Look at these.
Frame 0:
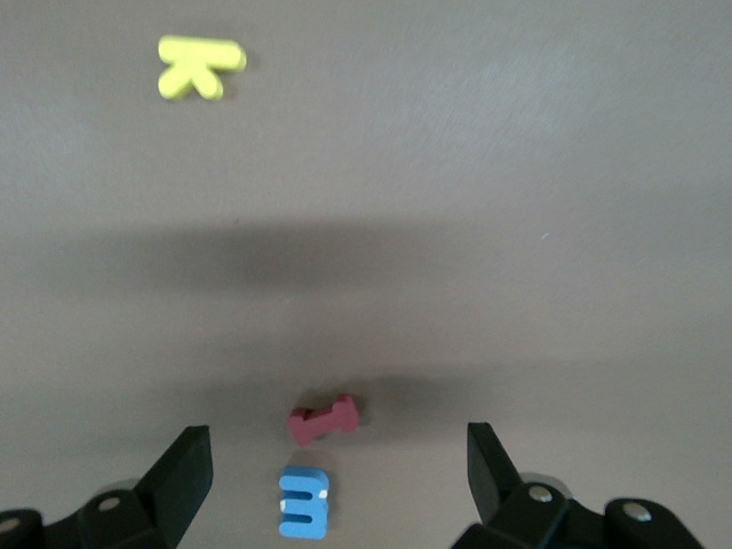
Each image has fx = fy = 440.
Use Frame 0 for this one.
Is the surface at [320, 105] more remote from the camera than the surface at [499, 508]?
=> yes
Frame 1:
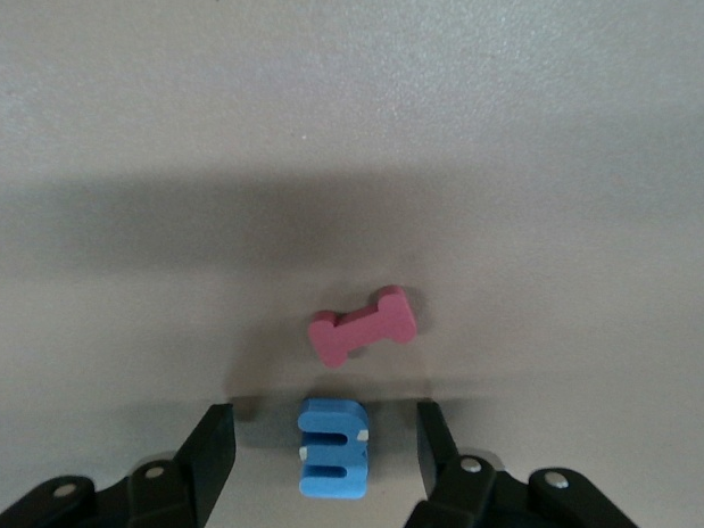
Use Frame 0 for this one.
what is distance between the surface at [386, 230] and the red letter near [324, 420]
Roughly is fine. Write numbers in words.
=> nine centimetres
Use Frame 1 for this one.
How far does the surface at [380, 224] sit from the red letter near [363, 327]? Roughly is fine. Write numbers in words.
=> three centimetres
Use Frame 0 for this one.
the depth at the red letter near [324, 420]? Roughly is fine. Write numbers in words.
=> twenty-one centimetres
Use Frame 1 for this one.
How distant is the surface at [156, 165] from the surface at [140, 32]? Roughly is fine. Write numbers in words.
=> four centimetres
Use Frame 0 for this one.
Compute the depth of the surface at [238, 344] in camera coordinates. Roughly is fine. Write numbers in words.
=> twenty-one centimetres
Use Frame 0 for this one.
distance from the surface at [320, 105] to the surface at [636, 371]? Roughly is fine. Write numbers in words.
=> nineteen centimetres
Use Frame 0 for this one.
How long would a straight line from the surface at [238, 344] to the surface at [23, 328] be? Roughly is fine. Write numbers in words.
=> eleven centimetres
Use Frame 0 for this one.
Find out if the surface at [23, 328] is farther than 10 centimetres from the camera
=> yes
